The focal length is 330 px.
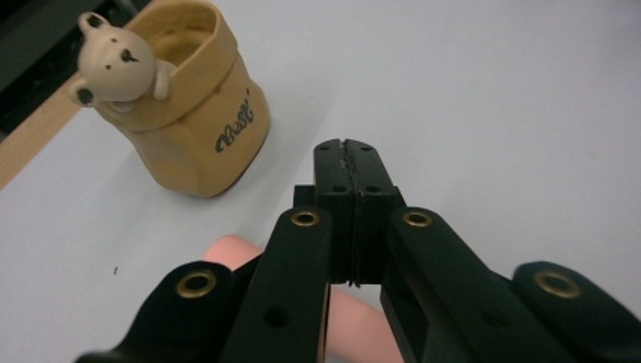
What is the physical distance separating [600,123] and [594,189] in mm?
43

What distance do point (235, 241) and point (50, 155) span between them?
0.204 m

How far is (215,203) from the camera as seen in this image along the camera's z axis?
0.652 feet

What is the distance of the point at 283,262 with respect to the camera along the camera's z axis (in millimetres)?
63

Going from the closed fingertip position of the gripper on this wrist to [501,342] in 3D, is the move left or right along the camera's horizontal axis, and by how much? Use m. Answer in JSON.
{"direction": "right", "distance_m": 0.016}

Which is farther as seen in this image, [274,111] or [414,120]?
[274,111]

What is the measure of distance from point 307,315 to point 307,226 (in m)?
0.025

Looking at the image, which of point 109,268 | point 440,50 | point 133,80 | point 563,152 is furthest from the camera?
point 440,50

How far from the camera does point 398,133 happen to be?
0.645 feet

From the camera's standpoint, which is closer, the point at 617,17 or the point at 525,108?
the point at 525,108

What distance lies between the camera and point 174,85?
0.144 m

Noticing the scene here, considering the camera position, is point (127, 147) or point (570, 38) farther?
point (127, 147)

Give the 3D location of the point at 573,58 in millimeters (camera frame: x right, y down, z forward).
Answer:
(155, -76, 199)

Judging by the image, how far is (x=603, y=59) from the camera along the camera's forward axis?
193mm

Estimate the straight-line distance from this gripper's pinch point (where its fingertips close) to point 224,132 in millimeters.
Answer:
92

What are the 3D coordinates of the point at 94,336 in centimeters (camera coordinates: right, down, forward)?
(-11.9, 8.1, 17.0)

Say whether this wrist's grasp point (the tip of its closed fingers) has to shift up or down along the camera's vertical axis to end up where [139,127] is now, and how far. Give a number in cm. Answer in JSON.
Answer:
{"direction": "up", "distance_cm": 2.7}

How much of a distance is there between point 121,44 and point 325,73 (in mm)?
143

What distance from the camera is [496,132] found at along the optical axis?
0.183 m

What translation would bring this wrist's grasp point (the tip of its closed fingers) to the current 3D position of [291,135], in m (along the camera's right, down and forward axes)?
(-0.029, -0.032, 0.103)

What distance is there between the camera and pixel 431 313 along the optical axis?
0.190 ft

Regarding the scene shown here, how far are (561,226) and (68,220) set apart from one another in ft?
0.946

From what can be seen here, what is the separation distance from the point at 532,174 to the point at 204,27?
0.630 ft

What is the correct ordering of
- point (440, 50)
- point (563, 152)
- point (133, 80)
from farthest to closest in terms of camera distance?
point (440, 50) > point (563, 152) > point (133, 80)

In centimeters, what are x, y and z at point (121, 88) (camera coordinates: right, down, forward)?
(-7.7, -3.6, 12.6)

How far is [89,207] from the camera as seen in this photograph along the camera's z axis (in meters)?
0.220

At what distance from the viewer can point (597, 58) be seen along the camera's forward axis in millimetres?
195
